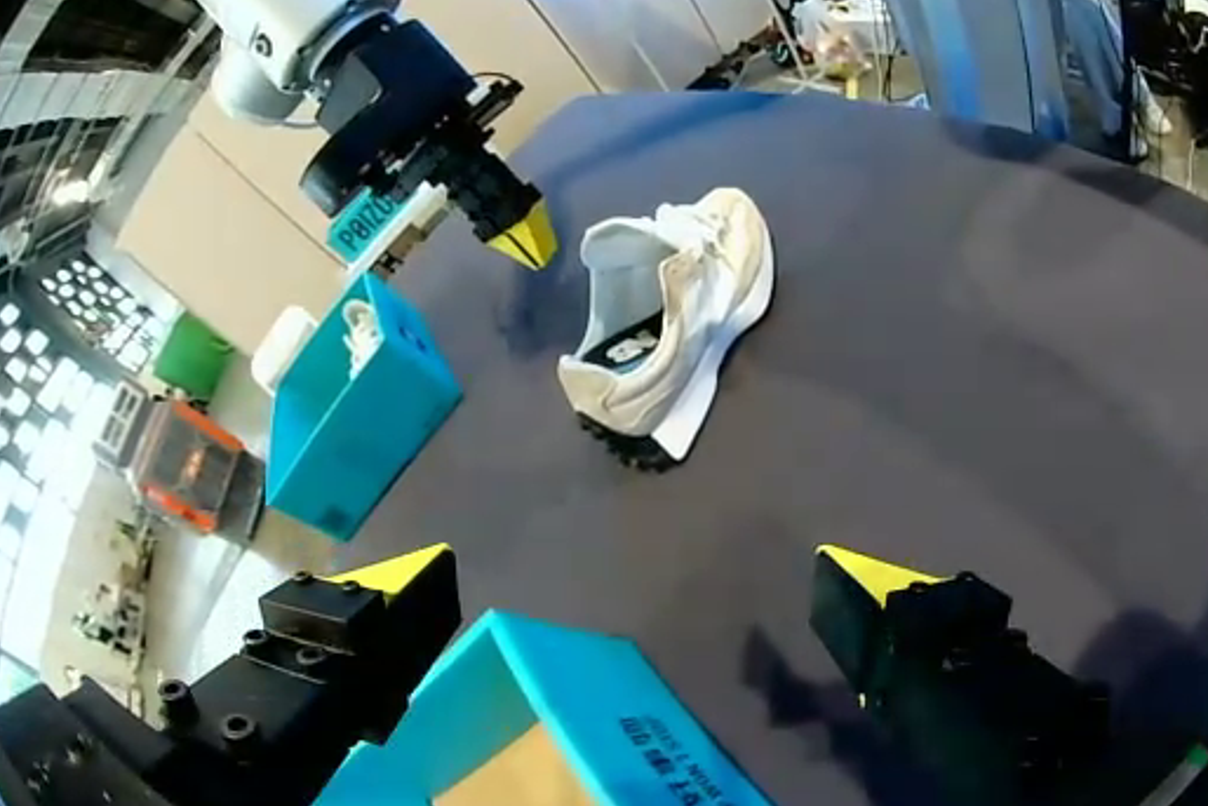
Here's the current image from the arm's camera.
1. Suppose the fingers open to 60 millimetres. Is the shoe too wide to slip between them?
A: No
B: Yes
B
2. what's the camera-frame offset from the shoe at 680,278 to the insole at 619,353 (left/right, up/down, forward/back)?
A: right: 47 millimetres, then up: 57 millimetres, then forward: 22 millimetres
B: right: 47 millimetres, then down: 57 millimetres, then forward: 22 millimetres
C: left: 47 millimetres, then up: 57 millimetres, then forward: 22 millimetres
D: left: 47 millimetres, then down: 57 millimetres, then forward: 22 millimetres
D
